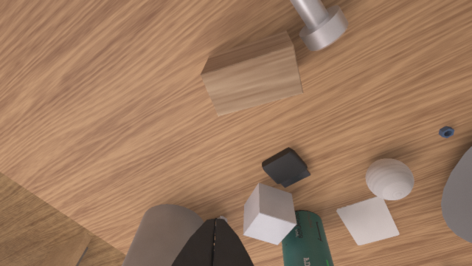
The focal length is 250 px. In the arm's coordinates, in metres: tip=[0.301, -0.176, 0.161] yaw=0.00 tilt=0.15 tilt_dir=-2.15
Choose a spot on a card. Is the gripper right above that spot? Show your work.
Card: pixel (368, 220)
Where the gripper would land: (232, 106)
Gap right in the picture ≈ 0.168 m
Gap up in the picture ≈ -0.156 m
Picture right, in the arm's axes = (cos(yaw), sin(yaw)) = (cos(0.00), sin(0.00)) = (1.000, 0.000)
Picture up, in the arm's axes = (-sin(yaw), cos(yaw)) = (0.000, 1.000)
Move = gap right * picture right + gap up * picture up = 0.168 * (1.000, 0.000) + (-0.156) * (0.000, 1.000) = (0.168, -0.156) m
Goal = tip + move = (0.301, -0.176) + (0.168, -0.156) = (0.469, -0.332) m
Distance to move = sqrt(0.168^2 + (-0.156)^2) = 0.229 m
Lined up (within 0.02 m)? 0.229 >= 0.02, so no
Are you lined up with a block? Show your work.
Block: pixel (252, 74)
Where the gripper would land: (232, 106)
Gap right in the picture ≈ 0.018 m
Gap up in the picture ≈ 0.049 m
Picture right, in the arm's axes = (cos(yaw), sin(yaw)) = (cos(0.00), sin(0.00)) = (1.000, 0.000)
Picture up, in the arm's axes = (-sin(yaw), cos(yaw)) = (0.000, 1.000)
Move = gap right * picture right + gap up * picture up = 0.018 * (1.000, 0.000) + 0.049 * (0.000, 1.000) = (0.018, 0.049) m
Goal = tip + move = (0.301, -0.176) + (0.018, 0.049) = (0.319, -0.127) m
Distance to move = sqrt(0.018^2 + 0.049^2) = 0.052 m
Lined up (within 0.02 m)? 0.052 >= 0.02, so no
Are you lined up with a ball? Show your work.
Ball: pixel (389, 179)
Where the gripper would land: (232, 106)
Gap right in the picture ≈ 0.145 m
Gap up in the picture ≈ -0.053 m
Picture right, in the arm's axes = (cos(yaw), sin(yaw)) = (cos(0.00), sin(0.00)) = (1.000, 0.000)
Picture up, in the arm's axes = (-sin(yaw), cos(yaw)) = (0.000, 1.000)
Move = gap right * picture right + gap up * picture up = 0.145 * (1.000, 0.000) + (-0.053) * (0.000, 1.000) = (0.145, -0.053) m
Goal = tip + move = (0.301, -0.176) + (0.145, -0.053) = (0.446, -0.229) m
Distance to move = sqrt(0.145^2 + (-0.053)^2) = 0.154 m
Lined up (within 0.02 m)? 0.154 >= 0.02, so no
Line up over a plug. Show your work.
Plug: pixel (285, 168)
Where the gripper would land: (232, 106)
Gap right in the picture ≈ 0.055 m
Gap up in the picture ≈ -0.065 m
Picture right, in the arm's axes = (cos(yaw), sin(yaw)) = (cos(0.00), sin(0.00)) = (1.000, 0.000)
Picture up, in the arm's axes = (-sin(yaw), cos(yaw)) = (0.000, 1.000)
Move = gap right * picture right + gap up * picture up = 0.055 * (1.000, 0.000) + (-0.065) * (0.000, 1.000) = (0.055, -0.065) m
Goal = tip + move = (0.301, -0.176) + (0.055, -0.065) = (0.356, -0.241) m
Distance to move = sqrt(0.055^2 + (-0.065)^2) = 0.085 m
Lined up before the move (within 0.02 m)? 0.085 >= 0.02, so no
